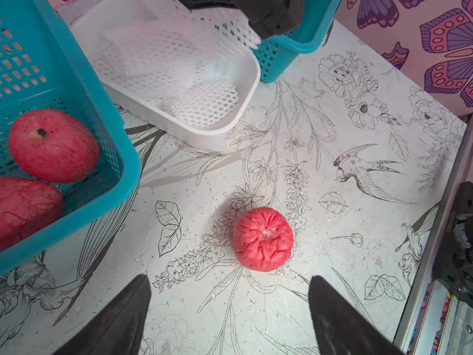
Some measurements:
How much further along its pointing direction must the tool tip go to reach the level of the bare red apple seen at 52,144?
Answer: 12.5 cm.
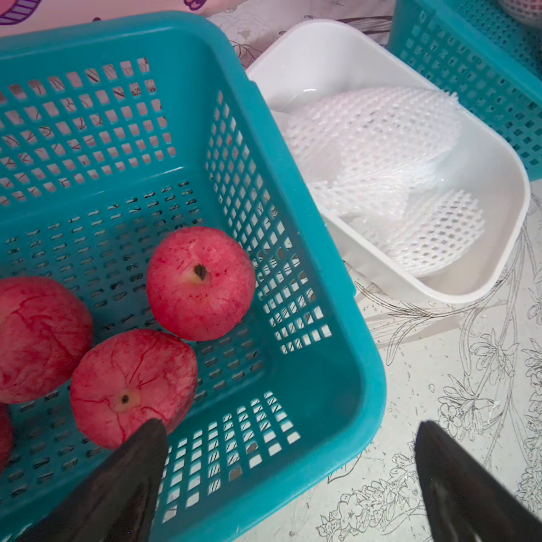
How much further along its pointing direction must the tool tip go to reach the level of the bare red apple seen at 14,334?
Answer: 6.5 cm.
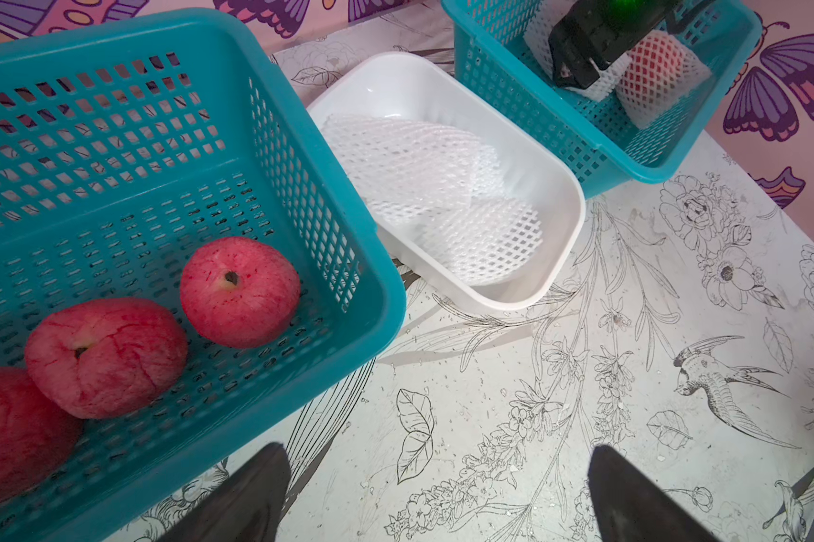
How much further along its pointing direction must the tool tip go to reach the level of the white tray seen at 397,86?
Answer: 31.6 cm.
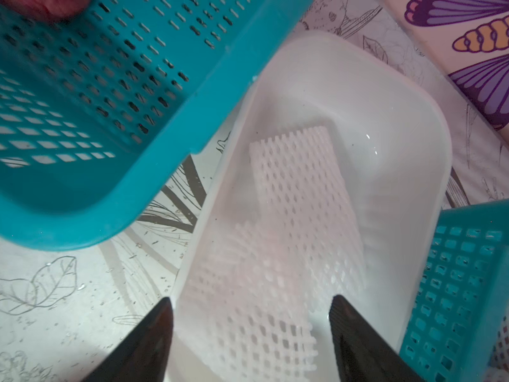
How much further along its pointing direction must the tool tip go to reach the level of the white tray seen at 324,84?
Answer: 13.5 cm.
